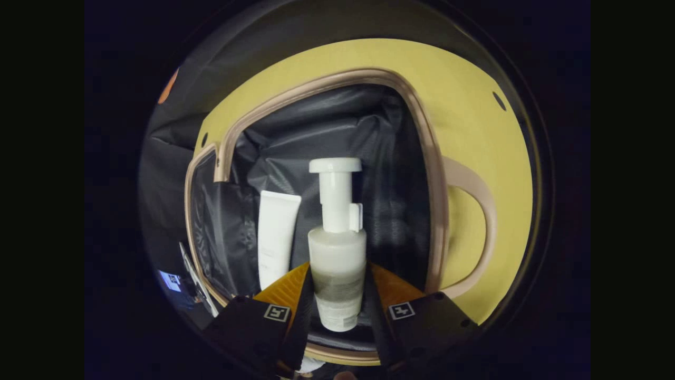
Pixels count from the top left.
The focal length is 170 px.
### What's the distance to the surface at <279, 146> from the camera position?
Maybe 0.225 m.

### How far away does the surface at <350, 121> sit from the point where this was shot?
Roughly 0.171 m from the viewpoint.

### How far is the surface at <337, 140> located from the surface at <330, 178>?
They're about 0.102 m apart.

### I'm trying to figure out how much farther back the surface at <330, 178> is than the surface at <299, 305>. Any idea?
The surface at <330, 178> is farther by 0.024 m.

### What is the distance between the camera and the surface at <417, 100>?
Somewhere near 0.105 m.

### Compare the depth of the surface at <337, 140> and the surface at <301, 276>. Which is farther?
The surface at <337, 140>, I'd say.

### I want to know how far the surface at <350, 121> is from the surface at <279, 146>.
Approximately 0.110 m.

